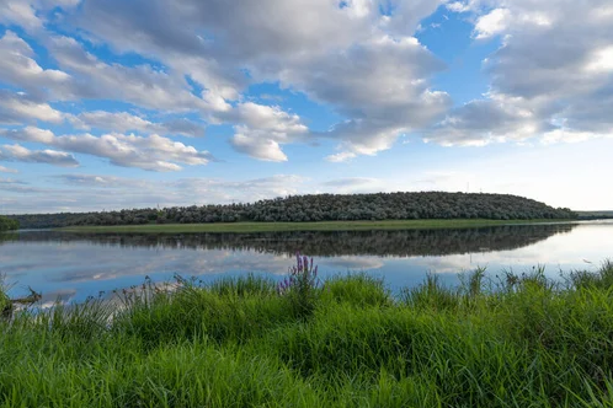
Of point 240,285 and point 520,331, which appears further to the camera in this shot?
point 240,285

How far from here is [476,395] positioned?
341 centimetres

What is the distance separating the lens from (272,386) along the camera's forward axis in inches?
132

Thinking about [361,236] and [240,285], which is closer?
[240,285]

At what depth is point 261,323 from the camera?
6521 millimetres

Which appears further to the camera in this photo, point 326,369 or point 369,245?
point 369,245

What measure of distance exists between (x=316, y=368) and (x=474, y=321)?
2475 mm

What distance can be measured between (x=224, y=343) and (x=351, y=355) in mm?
2353

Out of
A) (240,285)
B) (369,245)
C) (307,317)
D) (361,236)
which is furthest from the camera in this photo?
(361,236)

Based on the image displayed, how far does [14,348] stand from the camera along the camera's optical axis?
426 centimetres

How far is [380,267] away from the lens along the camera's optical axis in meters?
18.4

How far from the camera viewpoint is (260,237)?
1979 inches

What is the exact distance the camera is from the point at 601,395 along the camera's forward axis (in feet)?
9.73

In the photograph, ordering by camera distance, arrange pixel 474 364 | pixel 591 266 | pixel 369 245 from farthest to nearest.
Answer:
pixel 369 245 → pixel 591 266 → pixel 474 364

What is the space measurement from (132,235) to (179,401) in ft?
238

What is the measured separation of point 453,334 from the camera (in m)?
4.38

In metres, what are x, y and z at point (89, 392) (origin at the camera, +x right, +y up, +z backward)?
(-1.94, -1.70, -3.15)

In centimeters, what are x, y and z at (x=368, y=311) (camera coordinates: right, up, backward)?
(109, -189, -600)

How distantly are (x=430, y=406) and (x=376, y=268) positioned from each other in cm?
1514

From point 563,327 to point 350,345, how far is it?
259 cm

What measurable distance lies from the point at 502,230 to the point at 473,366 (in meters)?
67.4

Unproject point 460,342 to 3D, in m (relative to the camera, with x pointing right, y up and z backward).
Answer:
(1.88, -1.70, -4.15)

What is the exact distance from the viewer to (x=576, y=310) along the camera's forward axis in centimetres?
396
